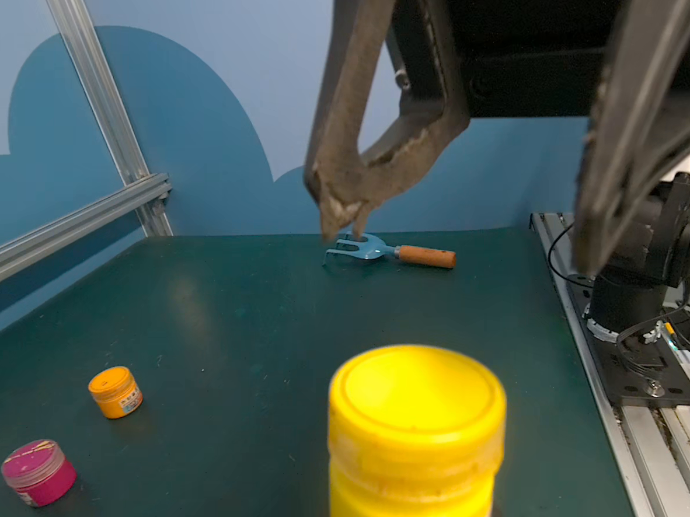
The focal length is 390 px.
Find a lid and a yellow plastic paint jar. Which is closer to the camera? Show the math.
Lid: at (37, 460), depth: about 28.1 cm
Yellow plastic paint jar: at (415, 401), depth: about 6.6 cm
Compare the depths: 6.6 < 28.1
Answer: yellow plastic paint jar
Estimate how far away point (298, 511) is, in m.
0.277
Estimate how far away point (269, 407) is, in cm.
35.6
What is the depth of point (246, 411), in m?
0.355
